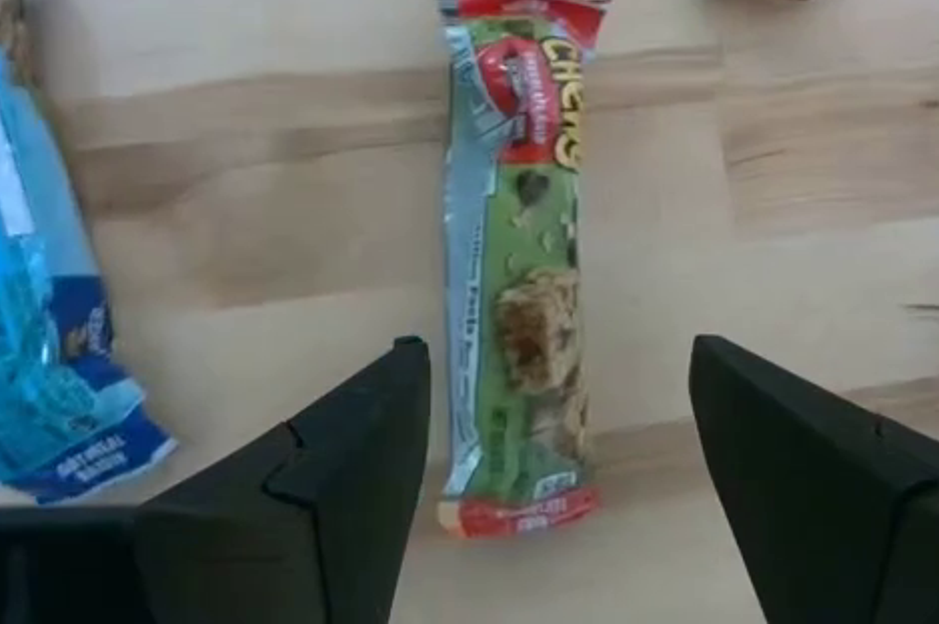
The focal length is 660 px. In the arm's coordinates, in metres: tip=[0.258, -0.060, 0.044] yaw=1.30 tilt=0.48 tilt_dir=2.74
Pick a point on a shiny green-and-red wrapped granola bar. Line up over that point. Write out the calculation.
Shiny green-and-red wrapped granola bar: at (523, 345)
Where the gripper would land: (551, 363)
Error right in the image ~ -0.006 m
Error up in the image ~ 0.004 m
Image right, in the arm's axes = (cos(yaw), sin(yaw)) = (cos(1.30), sin(1.30)) = (0.267, 0.964)
Image up, in the arm's axes = (-sin(yaw), cos(yaw)) = (-0.964, 0.267)
Move = error right * image right + error up * image up = -0.006 * (0.267, 0.964) + 0.004 * (-0.964, 0.267) = (-0.005, -0.005) m
New position = tip + move = (0.258, -0.060) + (-0.005, -0.005) = (0.253, -0.065) m
Distance to move = sqrt((-0.005)**2 + (-0.005)**2) = 0.007 m
Lined up already (within 0.02 m)? 0.007 < 0.02, so yes
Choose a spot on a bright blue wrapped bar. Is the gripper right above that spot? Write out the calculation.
Bright blue wrapped bar: at (3, 225)
Where the gripper would land: (551, 363)
Error right in the image ~ -0.118 m
Error up in the image ~ 0.029 m
Image right, in the arm's axes = (cos(yaw), sin(yaw)) = (cos(1.30), sin(1.30)) = (0.267, 0.964)
Image up, in the arm's axes = (-sin(yaw), cos(yaw)) = (-0.964, 0.267)
Move = error right * image right + error up * image up = -0.118 * (0.267, 0.964) + 0.029 * (-0.964, 0.267) = (-0.059, -0.106) m
New position = tip + move = (0.258, -0.060) + (-0.059, -0.106) = (0.199, -0.166) m
Distance to move = sqrt((-0.059)**2 + (-0.106)**2) = 0.121 m
Lined up (within 0.02 m)? 0.121 >= 0.02, so no
